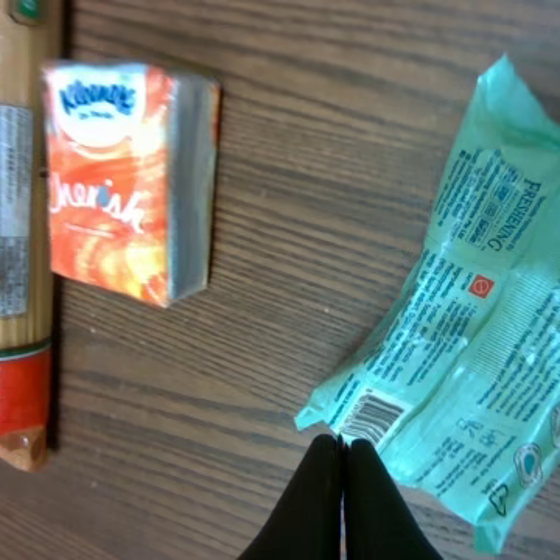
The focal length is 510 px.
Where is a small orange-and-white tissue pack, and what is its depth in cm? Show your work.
Position in the image: (131, 111)
Opposite edges: (117, 290), (133, 65)
Size in pixels = √((133 − 117)² + (290 − 65)²) = 226 px
Real size ≈ 7.2 cm
Distance = focal length × real size / size in pixels = 510 × 7.2 / 226 = 16.2 cm
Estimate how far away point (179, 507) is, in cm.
22.8
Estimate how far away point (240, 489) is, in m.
0.21
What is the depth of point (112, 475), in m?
0.24
